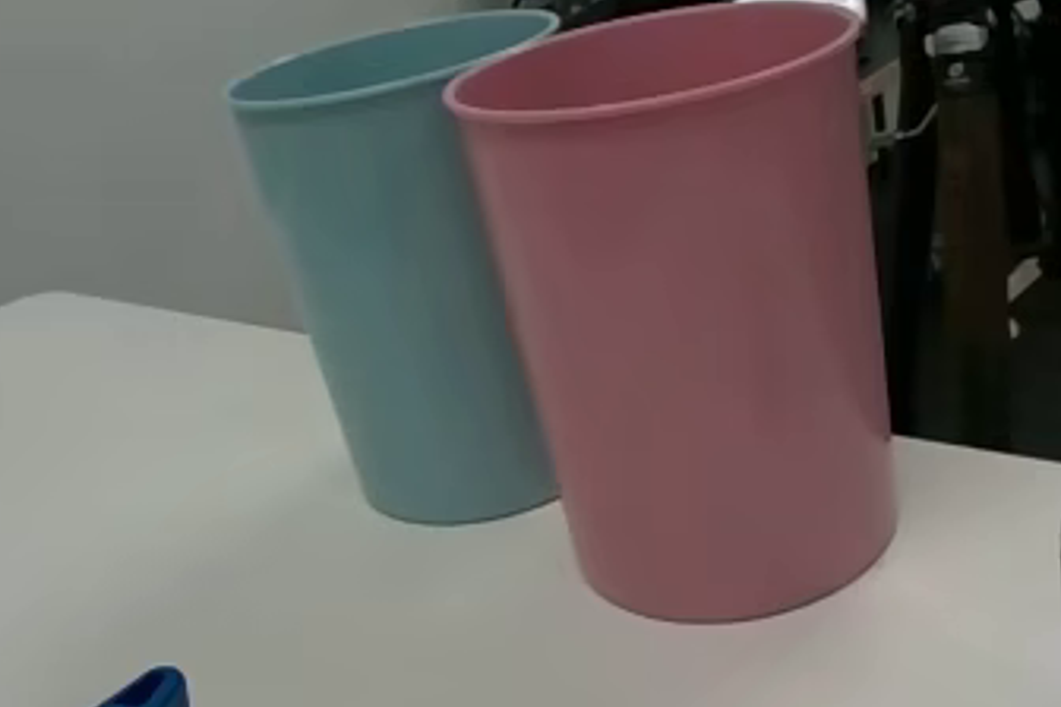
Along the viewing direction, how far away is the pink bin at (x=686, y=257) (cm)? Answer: 43.7 cm
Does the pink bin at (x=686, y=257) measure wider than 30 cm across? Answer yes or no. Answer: No
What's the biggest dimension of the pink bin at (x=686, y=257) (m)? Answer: 0.262 m
